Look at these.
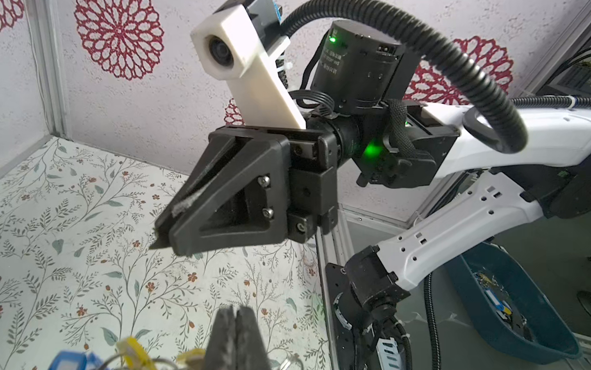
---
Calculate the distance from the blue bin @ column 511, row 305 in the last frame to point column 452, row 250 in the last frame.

approx. 44 centimetres

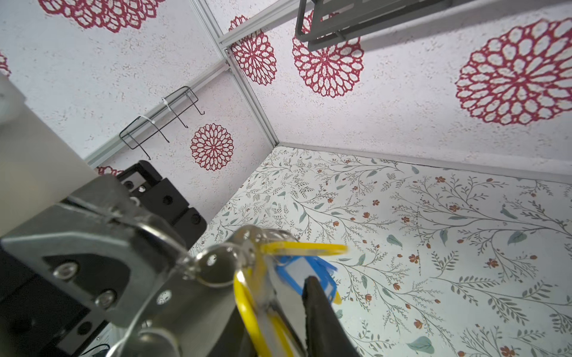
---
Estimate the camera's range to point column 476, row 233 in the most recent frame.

approx. 36 centimetres

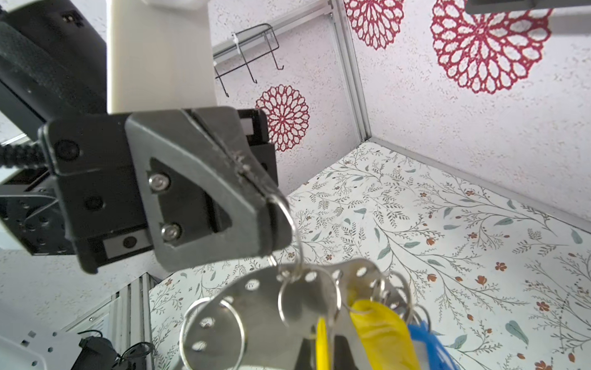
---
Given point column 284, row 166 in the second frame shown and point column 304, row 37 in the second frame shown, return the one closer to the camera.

point column 304, row 37 in the second frame shown

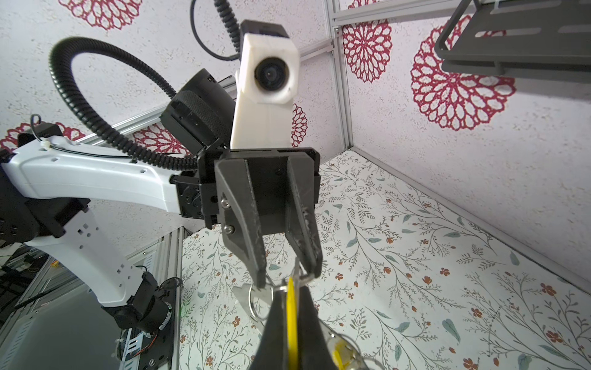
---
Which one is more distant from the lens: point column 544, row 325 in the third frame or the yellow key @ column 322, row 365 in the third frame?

point column 544, row 325 in the third frame

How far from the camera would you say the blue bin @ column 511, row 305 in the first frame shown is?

approx. 77 centimetres

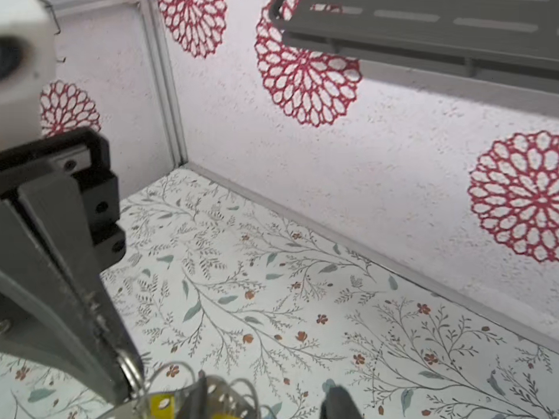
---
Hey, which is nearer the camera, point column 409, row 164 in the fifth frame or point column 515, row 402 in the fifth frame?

point column 515, row 402 in the fifth frame

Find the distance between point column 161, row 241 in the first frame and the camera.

approx. 15 centimetres

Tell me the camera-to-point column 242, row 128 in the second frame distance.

approx. 85 centimetres

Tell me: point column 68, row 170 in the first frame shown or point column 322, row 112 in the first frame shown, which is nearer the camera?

point column 322, row 112 in the first frame shown

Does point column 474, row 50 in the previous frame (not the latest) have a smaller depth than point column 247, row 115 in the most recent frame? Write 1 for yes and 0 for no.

1

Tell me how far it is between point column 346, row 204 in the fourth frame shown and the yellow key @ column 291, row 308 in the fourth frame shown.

approx. 58 centimetres

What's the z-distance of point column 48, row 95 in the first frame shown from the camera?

approx. 57 centimetres

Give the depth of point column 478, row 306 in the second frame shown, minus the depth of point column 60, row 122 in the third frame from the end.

18 centimetres

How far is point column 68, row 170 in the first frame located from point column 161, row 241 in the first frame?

approx. 59 centimetres

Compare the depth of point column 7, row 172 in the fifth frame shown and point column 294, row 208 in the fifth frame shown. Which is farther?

point column 294, row 208 in the fifth frame shown

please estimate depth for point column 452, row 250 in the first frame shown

approx. 46 centimetres

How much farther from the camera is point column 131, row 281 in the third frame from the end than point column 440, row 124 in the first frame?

46 centimetres

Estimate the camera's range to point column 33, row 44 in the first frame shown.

approx. 50 centimetres

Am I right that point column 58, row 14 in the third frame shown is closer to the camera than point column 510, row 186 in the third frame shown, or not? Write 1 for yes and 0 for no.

1

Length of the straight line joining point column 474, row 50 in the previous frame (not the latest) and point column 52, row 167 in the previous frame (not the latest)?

approx. 57 centimetres

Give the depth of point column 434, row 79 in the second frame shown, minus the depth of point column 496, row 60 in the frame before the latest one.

14 centimetres

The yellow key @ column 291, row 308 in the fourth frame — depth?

approx. 7 centimetres

